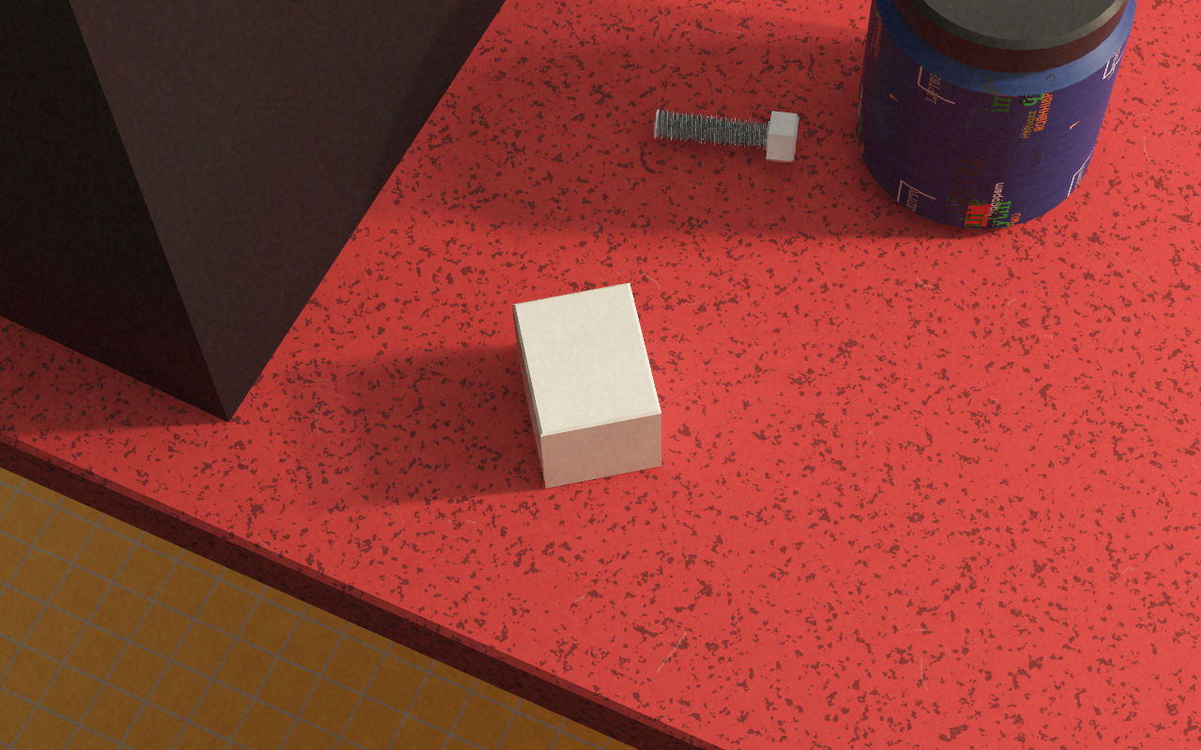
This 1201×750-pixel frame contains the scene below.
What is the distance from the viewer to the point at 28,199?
24.23 inches

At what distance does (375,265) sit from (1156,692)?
0.276 meters

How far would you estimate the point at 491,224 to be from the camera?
2.370 ft

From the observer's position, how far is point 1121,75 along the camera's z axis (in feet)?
2.443

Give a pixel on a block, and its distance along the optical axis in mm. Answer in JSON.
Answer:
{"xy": [588, 384], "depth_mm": 652}

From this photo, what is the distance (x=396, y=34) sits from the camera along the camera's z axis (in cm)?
68.8

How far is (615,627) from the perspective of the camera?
65.5 centimetres

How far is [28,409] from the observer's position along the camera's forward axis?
694 mm

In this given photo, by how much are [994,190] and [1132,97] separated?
0.271 feet

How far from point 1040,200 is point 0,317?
1.094 feet

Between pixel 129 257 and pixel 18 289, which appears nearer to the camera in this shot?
pixel 129 257

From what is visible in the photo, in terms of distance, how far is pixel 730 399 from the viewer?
690 millimetres

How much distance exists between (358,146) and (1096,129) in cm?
23.1

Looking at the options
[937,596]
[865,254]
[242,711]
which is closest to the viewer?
[937,596]

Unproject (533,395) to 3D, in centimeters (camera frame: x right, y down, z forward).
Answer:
(-2.0, 0.6, 65.1)

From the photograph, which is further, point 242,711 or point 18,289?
point 242,711

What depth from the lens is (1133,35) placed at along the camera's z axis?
0.752m

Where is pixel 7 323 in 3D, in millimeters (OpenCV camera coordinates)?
(-190, -16, 709)
